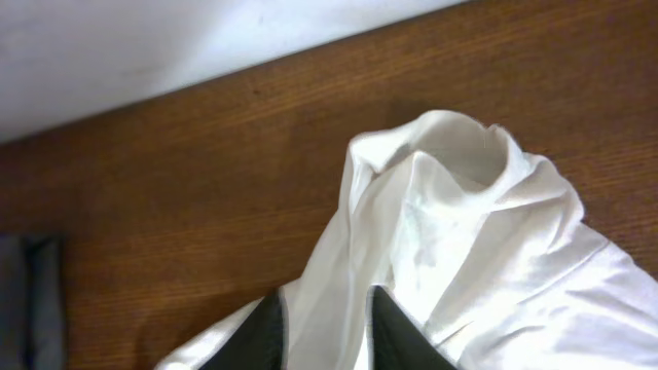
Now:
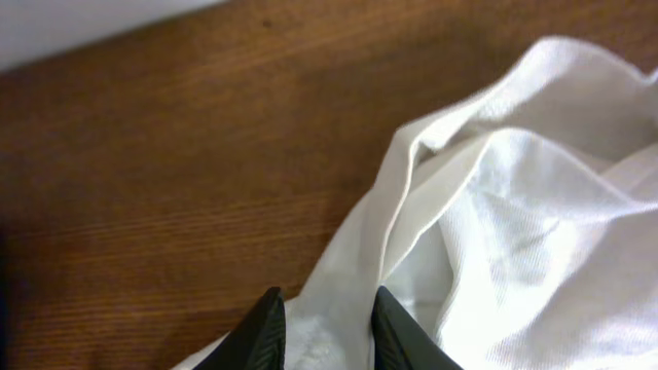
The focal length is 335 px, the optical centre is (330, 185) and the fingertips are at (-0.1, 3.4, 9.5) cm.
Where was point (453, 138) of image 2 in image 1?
[388, 163]
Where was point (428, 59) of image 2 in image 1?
[364, 117]
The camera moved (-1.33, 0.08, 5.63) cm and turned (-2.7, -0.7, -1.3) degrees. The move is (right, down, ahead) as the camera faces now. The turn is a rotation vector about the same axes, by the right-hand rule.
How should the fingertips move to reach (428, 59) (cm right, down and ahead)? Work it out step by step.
In image 1: (364, 117)
Lens distortion: small
With the camera's turn undone = (364, 117) rotated by (2.7, 0.7, 1.3) degrees = (370, 101)
Disparity in x = 370 - 428 = -58 px
Pixels from centre = 370 - 330 = 40 px
Depth = (focal length * move right - pixels from centre * move ahead) / disparity = (335 * (-1.33) - 40 * 5.63) / (-58) = (-445.55 - 225.2) / (-58) = -670.75 / (-58) = 11.6 cm
Right of the camera = (x - centre x) * depth / focal length = (428 - 330) * 11.6 / 335 = 3.4 cm
Down from the camera = (y - centre y) * depth / focal length = (59 - 185) * 11.6 / 335 = -4.4 cm
From the fingertips = (right, down, depth) - fingertips = (3.4, -4.4, 11.6) - (-0.1, 3.4, 9.5) = (3.5, -7.8, 2.1) cm
If I closed now, would that point be between the fingertips? no
